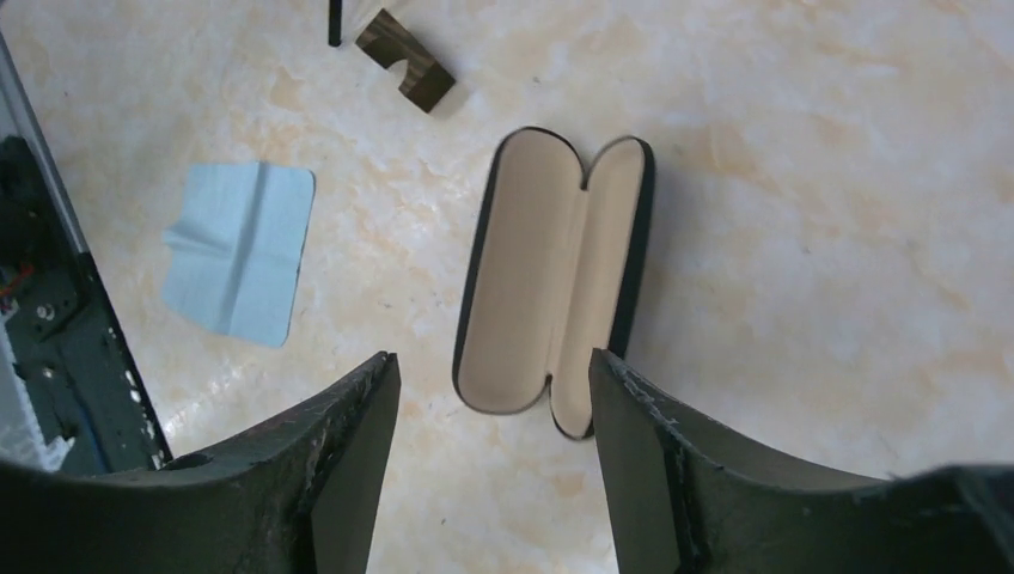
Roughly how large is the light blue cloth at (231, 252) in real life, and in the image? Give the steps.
Real span: about 13.2 cm
Edges: (217, 331), (248, 164)
Apparent span = sqrt((248 - 217)^2 + (331 - 164)^2) = 170 px
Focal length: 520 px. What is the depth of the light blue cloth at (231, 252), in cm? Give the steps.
Distance = focal length * real span / apparent span = 520 * 13.2 / 170 = 40.4 cm
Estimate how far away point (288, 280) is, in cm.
38.2
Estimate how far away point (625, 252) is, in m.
0.26
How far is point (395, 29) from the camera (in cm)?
32.9
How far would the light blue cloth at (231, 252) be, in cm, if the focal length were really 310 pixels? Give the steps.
Distance = focal length * real span / apparent span = 310 * 13.2 / 170 = 24.1 cm
